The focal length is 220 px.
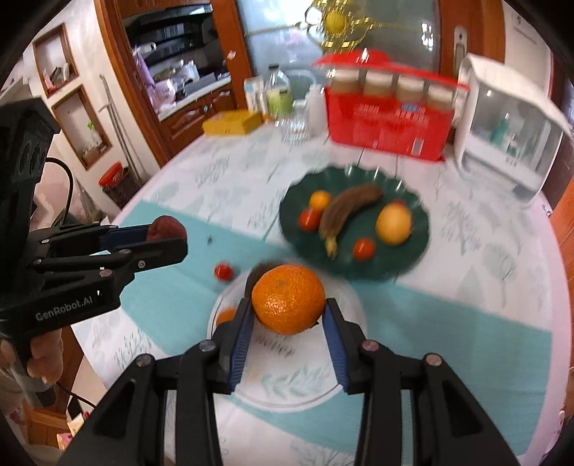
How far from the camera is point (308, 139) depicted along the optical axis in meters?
0.519

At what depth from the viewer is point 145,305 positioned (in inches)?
11.88

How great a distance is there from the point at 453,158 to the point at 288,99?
492mm

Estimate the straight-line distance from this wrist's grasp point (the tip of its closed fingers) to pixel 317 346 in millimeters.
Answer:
143

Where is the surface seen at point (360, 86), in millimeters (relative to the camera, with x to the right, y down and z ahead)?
(149, -329, 343)

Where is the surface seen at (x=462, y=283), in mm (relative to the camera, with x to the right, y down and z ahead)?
(261, 55, 247)

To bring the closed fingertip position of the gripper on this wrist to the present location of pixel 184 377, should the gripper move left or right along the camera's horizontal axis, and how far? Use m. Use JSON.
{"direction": "left", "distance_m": 0.036}

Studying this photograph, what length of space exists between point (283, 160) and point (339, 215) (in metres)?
0.240

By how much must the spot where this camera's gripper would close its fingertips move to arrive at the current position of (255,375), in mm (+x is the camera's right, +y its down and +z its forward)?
(-40, 118, 99)

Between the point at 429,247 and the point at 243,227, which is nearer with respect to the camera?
the point at 429,247

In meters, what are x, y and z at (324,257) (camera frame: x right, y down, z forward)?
(0.050, 0.015, 0.298)

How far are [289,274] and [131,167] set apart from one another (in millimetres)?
1591

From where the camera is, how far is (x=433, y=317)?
23.2 centimetres

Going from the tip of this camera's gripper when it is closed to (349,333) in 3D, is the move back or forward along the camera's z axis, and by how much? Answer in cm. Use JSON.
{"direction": "back", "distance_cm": 4.4}

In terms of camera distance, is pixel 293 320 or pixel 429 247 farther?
pixel 429 247

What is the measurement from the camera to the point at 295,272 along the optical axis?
0.113 metres

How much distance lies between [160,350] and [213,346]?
264 millimetres

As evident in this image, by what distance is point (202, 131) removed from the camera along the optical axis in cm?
143.5

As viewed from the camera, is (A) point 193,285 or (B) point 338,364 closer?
(B) point 338,364

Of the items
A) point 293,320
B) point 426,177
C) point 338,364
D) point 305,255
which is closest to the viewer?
point 338,364

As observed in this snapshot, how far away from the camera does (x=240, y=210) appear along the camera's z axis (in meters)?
0.393

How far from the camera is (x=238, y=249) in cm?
34.2

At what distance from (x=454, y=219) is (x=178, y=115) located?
161.6 centimetres

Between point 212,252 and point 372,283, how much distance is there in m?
0.251

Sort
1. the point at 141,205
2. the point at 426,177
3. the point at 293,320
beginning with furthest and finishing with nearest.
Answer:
the point at 141,205 → the point at 426,177 → the point at 293,320

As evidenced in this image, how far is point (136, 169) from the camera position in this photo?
49.92 inches

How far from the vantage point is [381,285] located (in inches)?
10.72
